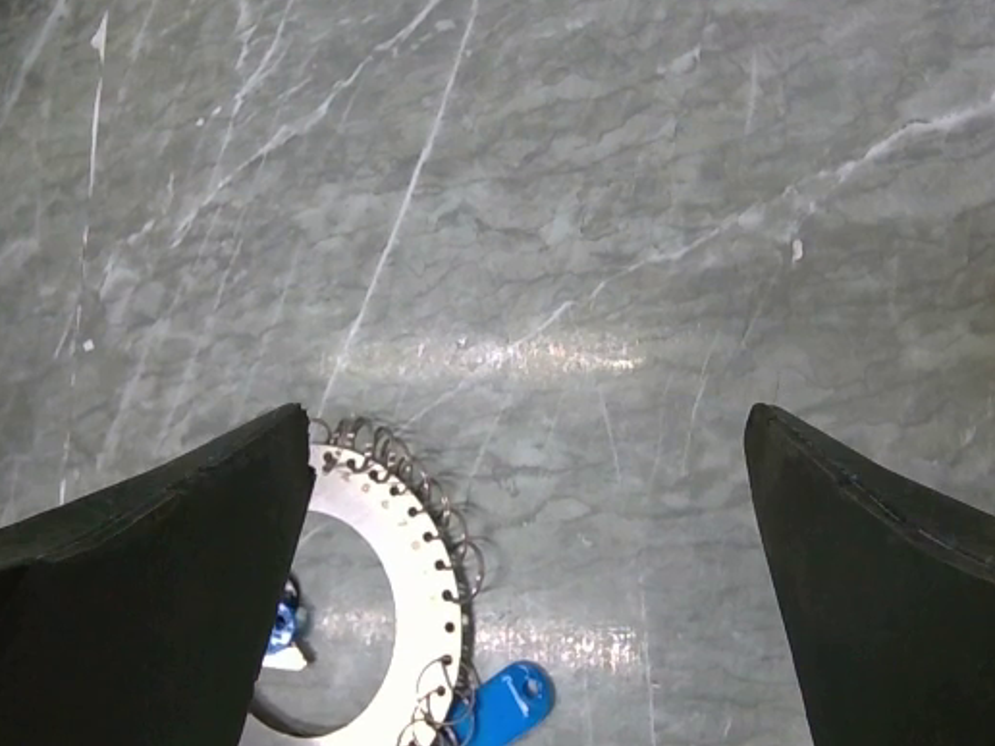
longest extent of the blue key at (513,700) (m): 0.040
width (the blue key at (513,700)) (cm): 2.1
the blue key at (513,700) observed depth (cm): 27.0
